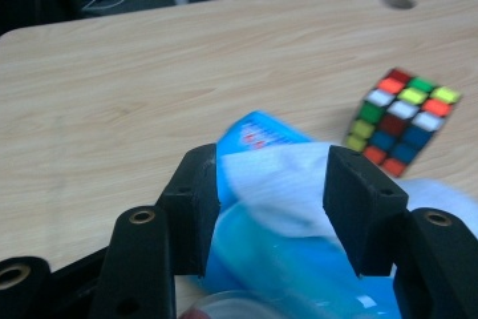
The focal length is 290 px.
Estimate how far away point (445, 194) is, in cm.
23.3
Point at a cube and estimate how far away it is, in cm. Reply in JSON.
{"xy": [406, 108], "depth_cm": 21.1}
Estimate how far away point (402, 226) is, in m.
0.07
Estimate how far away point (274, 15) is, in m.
0.41
